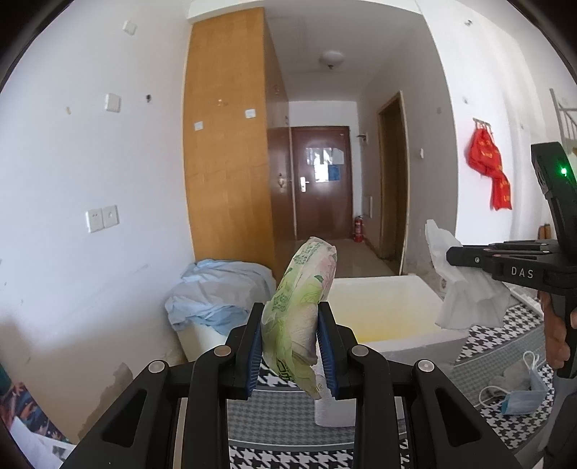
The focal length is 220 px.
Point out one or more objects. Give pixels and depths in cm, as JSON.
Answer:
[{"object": "crinkly floral tissue pack", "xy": [298, 310], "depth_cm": 10.2}, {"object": "white foam box", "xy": [390, 310], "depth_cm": 33.0}]

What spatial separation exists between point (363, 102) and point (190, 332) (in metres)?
3.677

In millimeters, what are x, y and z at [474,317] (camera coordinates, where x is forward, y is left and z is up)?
(138, -161, -58)

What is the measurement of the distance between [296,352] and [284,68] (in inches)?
116.54

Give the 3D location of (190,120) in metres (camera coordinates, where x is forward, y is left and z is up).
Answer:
(1.185, 0.660, 0.868)

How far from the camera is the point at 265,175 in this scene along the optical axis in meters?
1.290

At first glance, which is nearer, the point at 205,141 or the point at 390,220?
the point at 205,141

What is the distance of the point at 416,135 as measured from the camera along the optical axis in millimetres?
1541

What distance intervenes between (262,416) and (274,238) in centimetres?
124.1

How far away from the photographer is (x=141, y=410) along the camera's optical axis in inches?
1.80

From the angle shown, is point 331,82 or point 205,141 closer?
point 205,141

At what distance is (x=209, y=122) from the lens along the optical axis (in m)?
1.191

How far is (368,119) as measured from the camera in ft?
9.012

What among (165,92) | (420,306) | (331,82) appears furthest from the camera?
(331,82)

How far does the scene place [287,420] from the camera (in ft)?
0.831

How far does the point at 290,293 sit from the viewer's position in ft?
0.360

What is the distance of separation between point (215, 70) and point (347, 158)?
2.866 meters

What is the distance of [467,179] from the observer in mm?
1085
